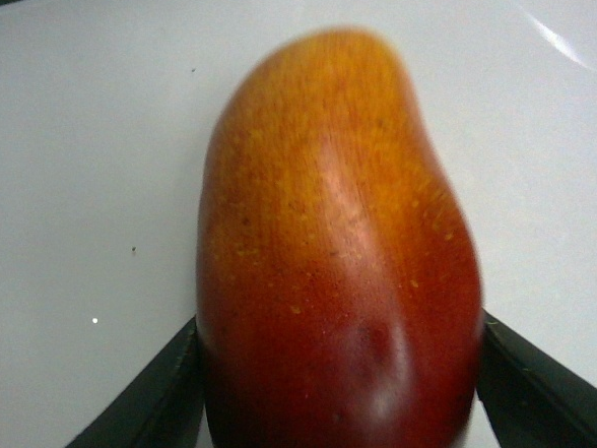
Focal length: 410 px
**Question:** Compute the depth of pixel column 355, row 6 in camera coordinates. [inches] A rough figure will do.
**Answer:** 6 in

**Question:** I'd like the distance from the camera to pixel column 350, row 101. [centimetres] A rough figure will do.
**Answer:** 8 cm

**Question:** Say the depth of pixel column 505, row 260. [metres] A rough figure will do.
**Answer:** 0.12 m

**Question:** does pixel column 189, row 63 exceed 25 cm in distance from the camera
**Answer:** nope

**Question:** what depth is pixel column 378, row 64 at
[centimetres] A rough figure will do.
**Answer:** 9 cm

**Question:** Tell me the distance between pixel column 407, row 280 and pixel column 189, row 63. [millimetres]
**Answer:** 118 mm

